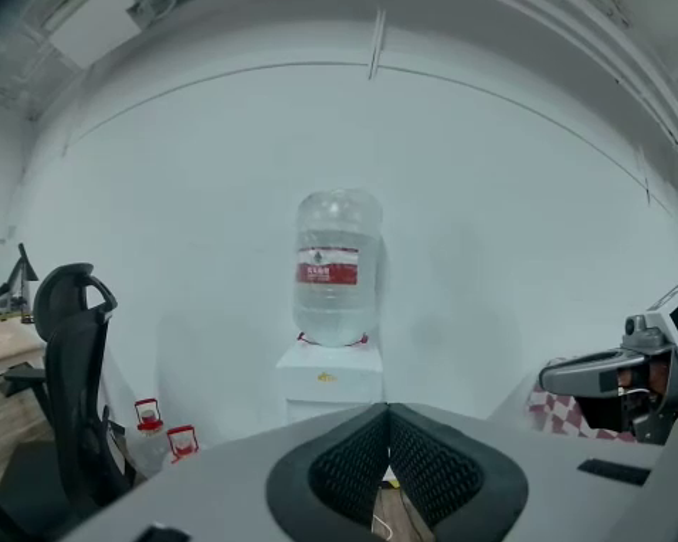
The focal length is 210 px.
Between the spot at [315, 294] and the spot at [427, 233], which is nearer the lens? The spot at [315, 294] is nearer.
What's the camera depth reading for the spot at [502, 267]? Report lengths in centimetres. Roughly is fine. Approximately 75 cm.
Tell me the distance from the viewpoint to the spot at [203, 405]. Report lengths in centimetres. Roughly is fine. 81 cm or so.
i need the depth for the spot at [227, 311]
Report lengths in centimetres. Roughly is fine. About 82 cm.
